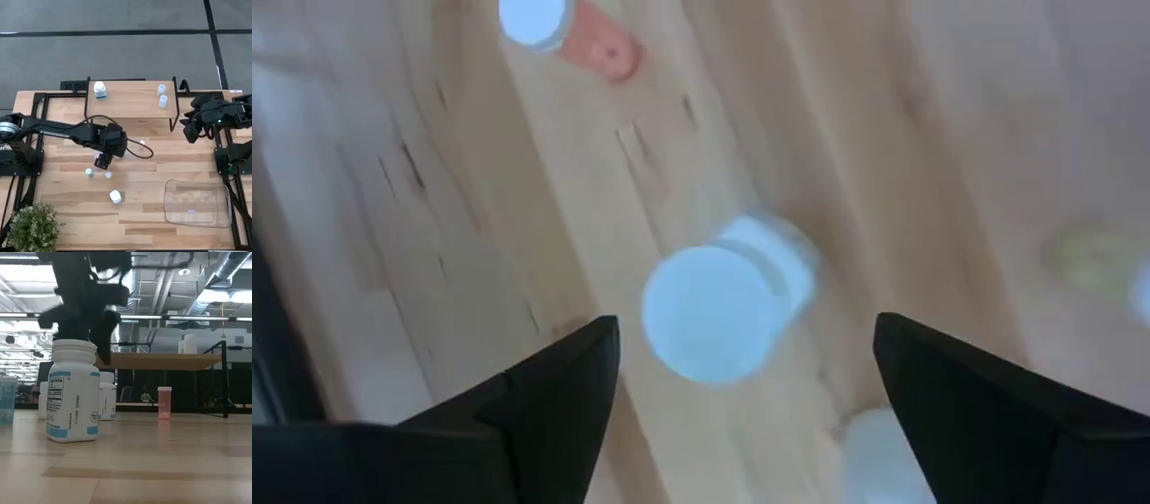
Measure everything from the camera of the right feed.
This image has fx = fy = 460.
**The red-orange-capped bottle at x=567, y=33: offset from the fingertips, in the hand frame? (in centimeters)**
Your fingertips get to the red-orange-capped bottle at x=567, y=33 if you move the hand 5.8 centimetres to the left, 7.5 centimetres up and 7.7 centimetres forward.

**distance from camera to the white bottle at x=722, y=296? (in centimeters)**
The depth at the white bottle at x=722, y=296 is 12.1 centimetres.

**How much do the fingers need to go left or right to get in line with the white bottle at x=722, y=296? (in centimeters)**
The horizontal offset in the image from the tool tip to the white bottle at x=722, y=296 is 0.5 centimetres to the left.

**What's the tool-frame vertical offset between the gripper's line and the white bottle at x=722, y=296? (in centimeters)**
In gripper coordinates, the vertical delta from the gripper's pointing axis to the white bottle at x=722, y=296 is 0.4 centimetres up.

